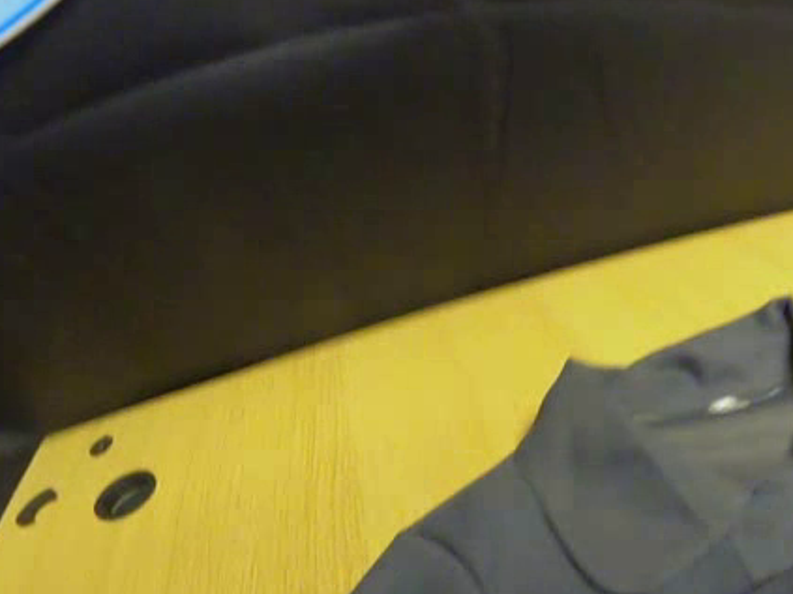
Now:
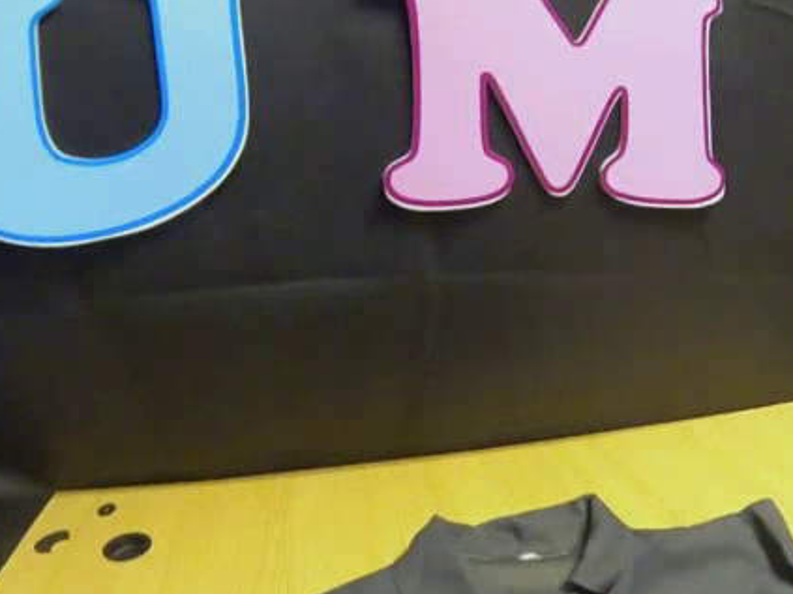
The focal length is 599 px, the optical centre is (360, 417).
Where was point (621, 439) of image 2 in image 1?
[769, 230]
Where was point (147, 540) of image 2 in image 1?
[152, 479]
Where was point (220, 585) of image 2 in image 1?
[267, 528]
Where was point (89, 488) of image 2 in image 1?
[81, 422]
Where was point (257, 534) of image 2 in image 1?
[311, 439]
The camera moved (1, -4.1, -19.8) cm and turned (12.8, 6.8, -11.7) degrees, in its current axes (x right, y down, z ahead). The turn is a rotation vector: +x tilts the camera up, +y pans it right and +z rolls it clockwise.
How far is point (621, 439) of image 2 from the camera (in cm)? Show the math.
Match in image 1: (769, 230)
Lens distortion: too large to triangulate
Depth ≈ 69.9 cm
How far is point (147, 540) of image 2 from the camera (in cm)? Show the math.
Match in image 1: (152, 479)
Lens distortion: too large to triangulate
Depth ≈ 59.6 cm
